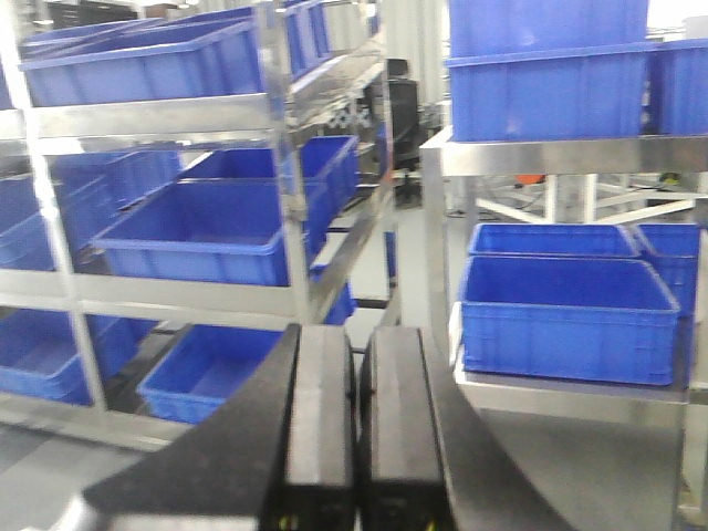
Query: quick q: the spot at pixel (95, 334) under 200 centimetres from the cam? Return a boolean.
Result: true
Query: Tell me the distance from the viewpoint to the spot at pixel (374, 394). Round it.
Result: 9 centimetres
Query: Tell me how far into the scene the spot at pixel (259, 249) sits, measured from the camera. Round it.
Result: 113 centimetres
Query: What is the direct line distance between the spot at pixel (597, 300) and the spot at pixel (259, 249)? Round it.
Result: 85 centimetres
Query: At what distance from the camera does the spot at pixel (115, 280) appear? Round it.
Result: 132 centimetres
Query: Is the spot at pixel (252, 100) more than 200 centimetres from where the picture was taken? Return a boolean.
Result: false
